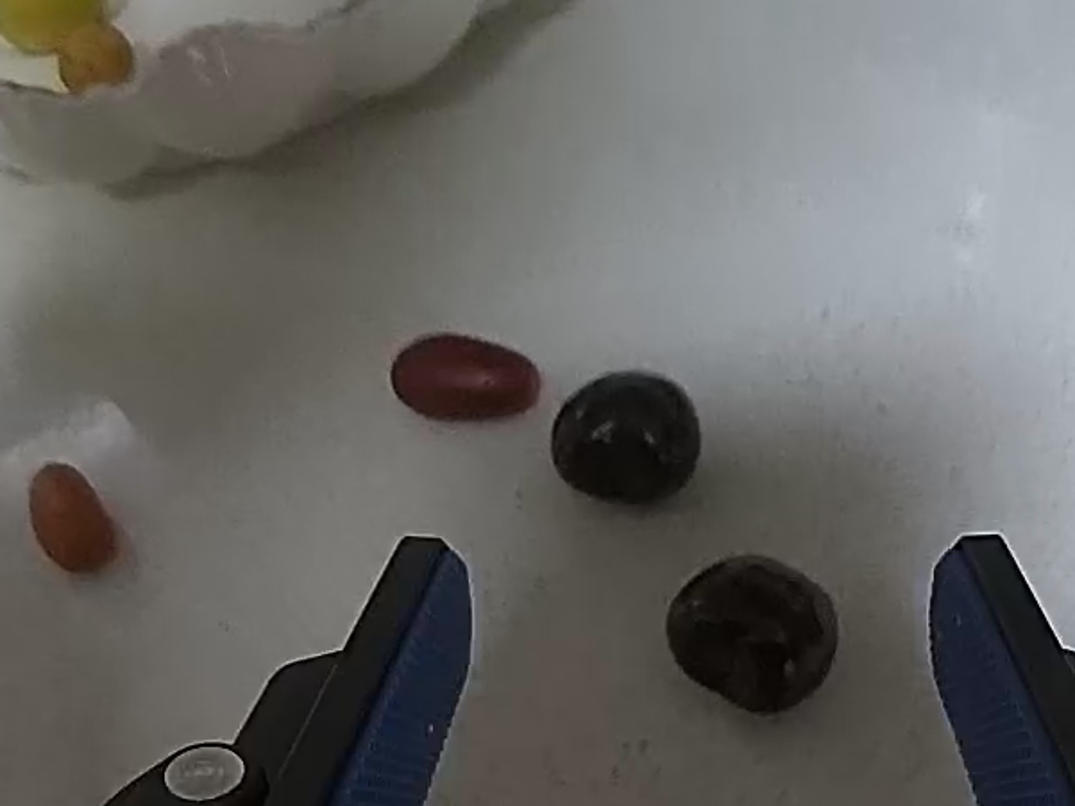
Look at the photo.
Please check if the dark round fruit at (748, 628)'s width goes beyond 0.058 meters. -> no
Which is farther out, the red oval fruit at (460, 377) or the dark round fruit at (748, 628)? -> The red oval fruit is the more distant one.
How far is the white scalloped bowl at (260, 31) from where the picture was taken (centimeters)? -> 23.5 centimeters.
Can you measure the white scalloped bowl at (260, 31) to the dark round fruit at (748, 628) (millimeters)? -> My estimate is 168 millimeters.
